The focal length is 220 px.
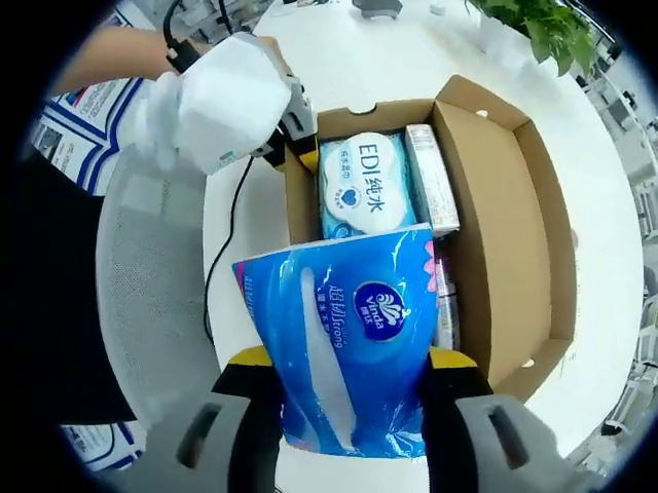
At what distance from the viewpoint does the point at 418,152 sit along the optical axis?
0.606ft

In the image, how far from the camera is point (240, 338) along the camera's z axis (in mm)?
251

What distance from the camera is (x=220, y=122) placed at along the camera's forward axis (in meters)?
0.08

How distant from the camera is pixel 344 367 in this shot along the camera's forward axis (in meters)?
0.07

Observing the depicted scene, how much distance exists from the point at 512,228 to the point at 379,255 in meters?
0.18

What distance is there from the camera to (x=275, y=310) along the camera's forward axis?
7.5 centimetres

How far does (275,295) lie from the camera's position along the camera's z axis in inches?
2.96

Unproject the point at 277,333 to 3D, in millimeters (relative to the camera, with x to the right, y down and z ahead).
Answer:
(-26, 31, 75)

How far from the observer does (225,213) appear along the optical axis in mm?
273

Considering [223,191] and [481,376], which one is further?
[223,191]

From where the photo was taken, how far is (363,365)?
72mm

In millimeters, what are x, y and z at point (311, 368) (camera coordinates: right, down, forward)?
(-13, 44, 73)

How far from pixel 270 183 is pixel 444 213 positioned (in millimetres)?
218

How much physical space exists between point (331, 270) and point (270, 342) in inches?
1.54

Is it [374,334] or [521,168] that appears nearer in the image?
[374,334]

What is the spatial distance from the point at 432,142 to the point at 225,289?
30.7 cm

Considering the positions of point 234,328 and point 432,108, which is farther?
point 234,328
